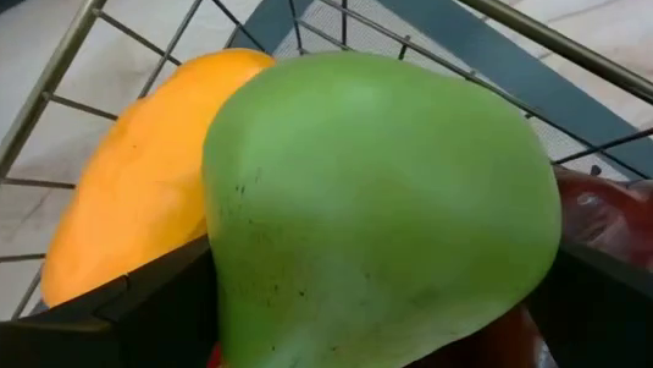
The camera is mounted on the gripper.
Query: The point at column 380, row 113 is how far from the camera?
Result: About 2.7 inches from the camera.
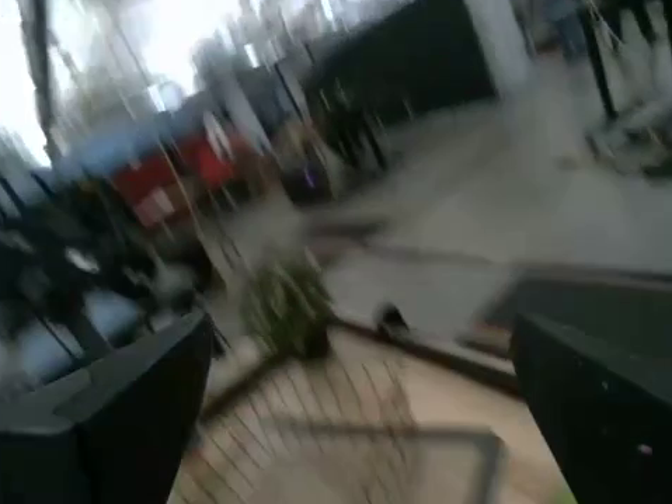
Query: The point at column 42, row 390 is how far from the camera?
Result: About 2.6 inches from the camera.
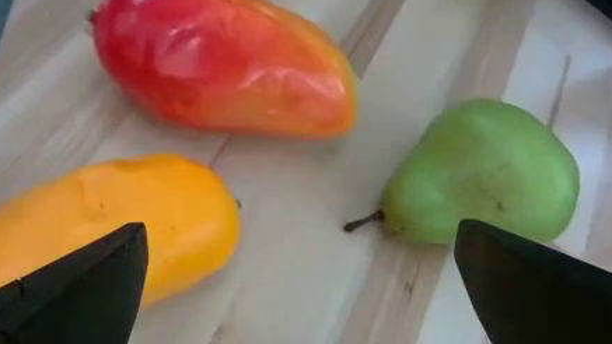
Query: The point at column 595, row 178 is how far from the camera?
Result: About 12.9 inches from the camera.
